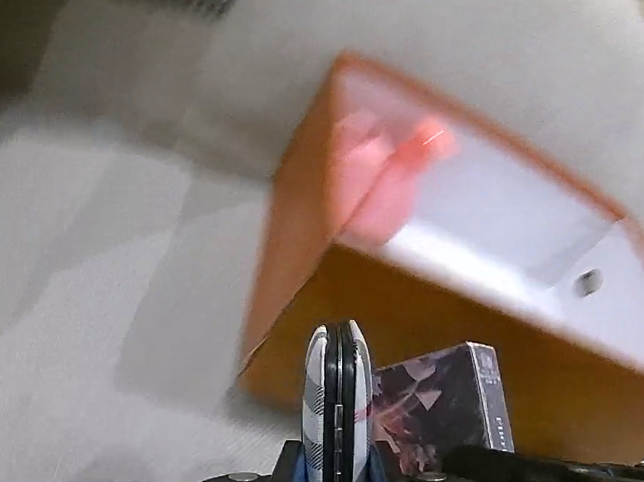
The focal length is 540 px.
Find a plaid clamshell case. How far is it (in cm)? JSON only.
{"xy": [339, 465], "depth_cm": 12.1}
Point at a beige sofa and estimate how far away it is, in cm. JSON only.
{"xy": [15, 248], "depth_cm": 26.9}
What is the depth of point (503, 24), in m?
0.36
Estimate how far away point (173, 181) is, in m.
0.35
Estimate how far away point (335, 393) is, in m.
0.12
